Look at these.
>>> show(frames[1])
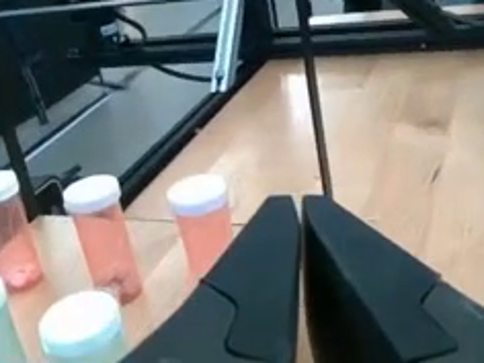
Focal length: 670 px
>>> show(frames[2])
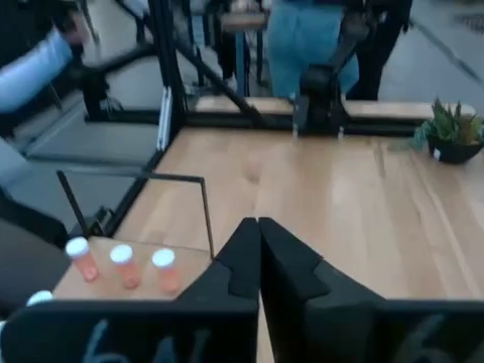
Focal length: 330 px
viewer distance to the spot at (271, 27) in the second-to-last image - 822 mm
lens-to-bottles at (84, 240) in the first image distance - 333 mm
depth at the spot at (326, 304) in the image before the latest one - 89 mm
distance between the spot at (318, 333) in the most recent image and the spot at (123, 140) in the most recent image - 891 mm
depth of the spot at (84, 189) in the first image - 329 mm
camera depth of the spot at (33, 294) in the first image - 351 mm
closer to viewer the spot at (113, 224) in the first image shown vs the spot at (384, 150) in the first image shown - The spot at (113, 224) in the first image shown
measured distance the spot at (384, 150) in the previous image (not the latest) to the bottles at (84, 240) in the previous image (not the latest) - 275 mm
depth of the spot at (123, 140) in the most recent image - 870 mm
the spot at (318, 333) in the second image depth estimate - 54 mm
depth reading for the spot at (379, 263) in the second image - 498 mm
